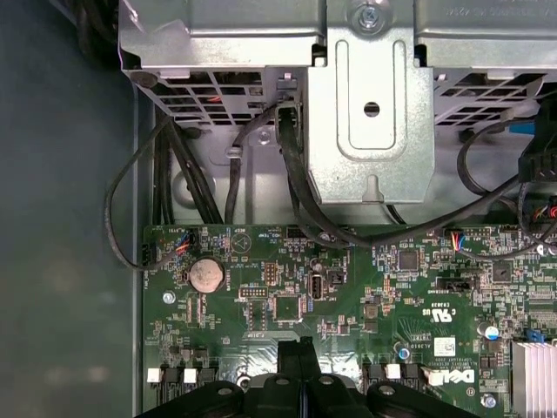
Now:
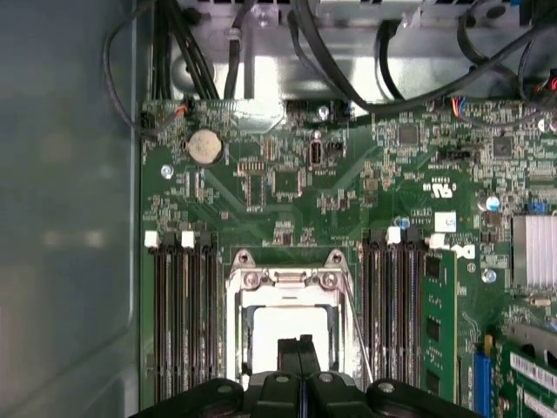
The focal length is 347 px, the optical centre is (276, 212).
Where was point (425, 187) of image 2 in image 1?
[424, 312]
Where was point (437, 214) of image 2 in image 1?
[436, 339]
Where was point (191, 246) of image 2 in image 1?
[193, 381]
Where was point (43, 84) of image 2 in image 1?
[47, 291]
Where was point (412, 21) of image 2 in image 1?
hidden
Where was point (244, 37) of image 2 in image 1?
[245, 154]
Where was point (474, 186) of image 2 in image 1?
[474, 311]
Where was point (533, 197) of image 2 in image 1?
[532, 321]
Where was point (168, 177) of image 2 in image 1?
[170, 303]
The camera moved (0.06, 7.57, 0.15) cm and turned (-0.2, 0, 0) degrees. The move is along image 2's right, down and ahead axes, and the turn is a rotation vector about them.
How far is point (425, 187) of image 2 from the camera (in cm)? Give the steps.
Same point in image 1: (424, 312)
Lens distortion: small
With the camera's turn undone = (424, 312) rotated by (0.2, 0, 0) degrees = (424, 311)
Parallax in y = 311 − 187 = 124 px
Pixels from centre = 311 − 212 = 99 px
Depth = (focal length × move down − pixels from centre × move ahead) / parallax = (347 × 7.57 − 99 × 0.15) / 124 = (2626.79 − 14.85) / 124 = 2611.94 / 124 = 21.1 cm
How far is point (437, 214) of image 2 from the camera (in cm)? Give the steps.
Same point in image 1: (436, 339)
Lens distortion: small
With the camera's turn undone = (436, 339) rotated by (0.2, 0, 0) degrees = (436, 338)
Parallax in y = 338 − 214 = 124 px
Pixels from centre = 338 − 212 = 126 px
Depth = (focal length × move down − pixels from centre × move ahead) / parallax = (347 × 7.57 − 126 × 0.15) / 124 = (2626.79 − 18.9) / 124 = 2607.89 / 124 = 21.0 cm
